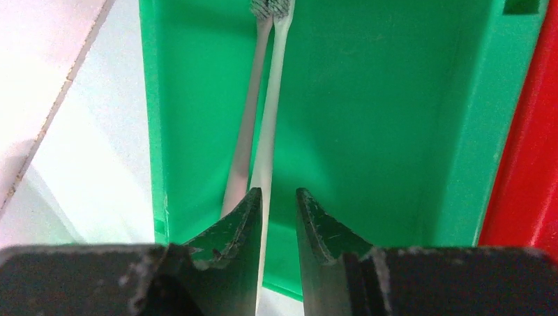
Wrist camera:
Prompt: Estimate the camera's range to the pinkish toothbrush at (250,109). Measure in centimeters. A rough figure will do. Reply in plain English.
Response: In this image, the depth of the pinkish toothbrush at (250,109) is roughly 16 centimeters.

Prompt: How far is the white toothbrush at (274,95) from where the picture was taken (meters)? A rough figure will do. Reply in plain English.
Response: The camera is separated from the white toothbrush at (274,95) by 0.16 meters.

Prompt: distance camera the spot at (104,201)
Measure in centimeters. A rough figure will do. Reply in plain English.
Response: The range from the camera to the spot at (104,201) is 28 centimeters.

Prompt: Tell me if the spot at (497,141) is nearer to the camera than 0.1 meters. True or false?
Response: True.

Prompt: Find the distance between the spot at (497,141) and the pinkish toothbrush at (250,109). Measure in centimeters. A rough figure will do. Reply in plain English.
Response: Straight-line distance, the spot at (497,141) to the pinkish toothbrush at (250,109): 11 centimeters.

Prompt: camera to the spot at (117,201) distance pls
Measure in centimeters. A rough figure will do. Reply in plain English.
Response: The spot at (117,201) has a depth from the camera of 27 centimeters.

